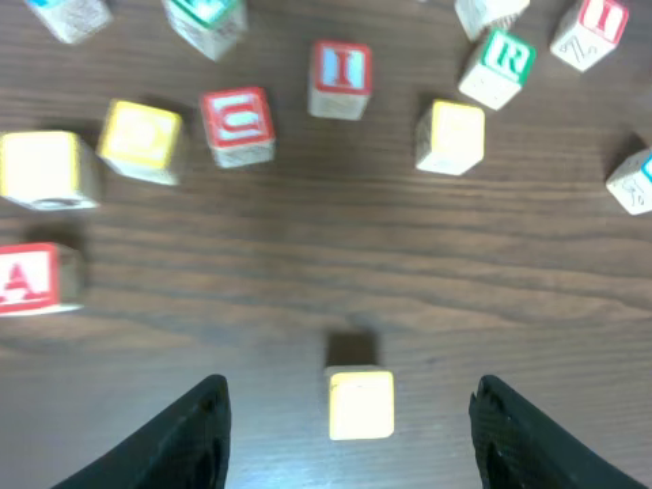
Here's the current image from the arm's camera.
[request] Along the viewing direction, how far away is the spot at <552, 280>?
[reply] roughly 10.5 inches
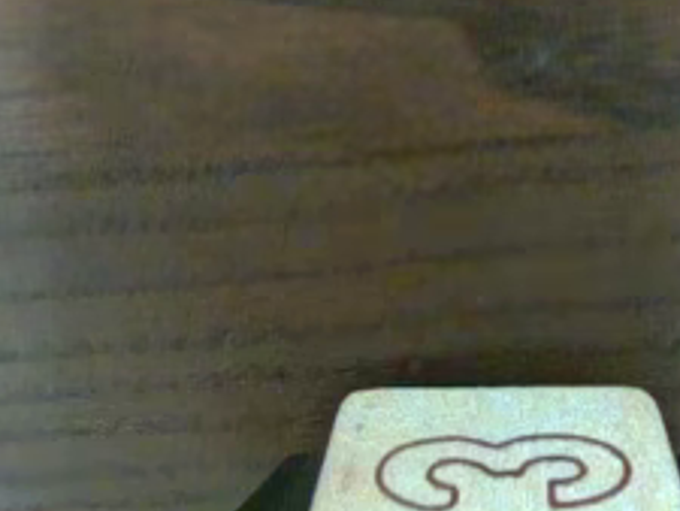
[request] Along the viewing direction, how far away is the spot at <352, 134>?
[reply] roughly 3.6 inches
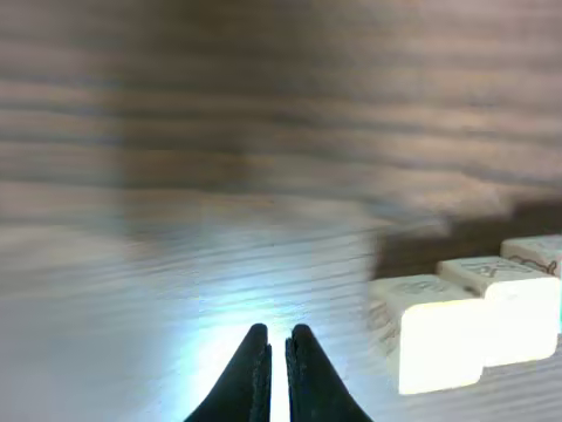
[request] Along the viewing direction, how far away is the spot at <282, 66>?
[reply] roughly 5.0 inches
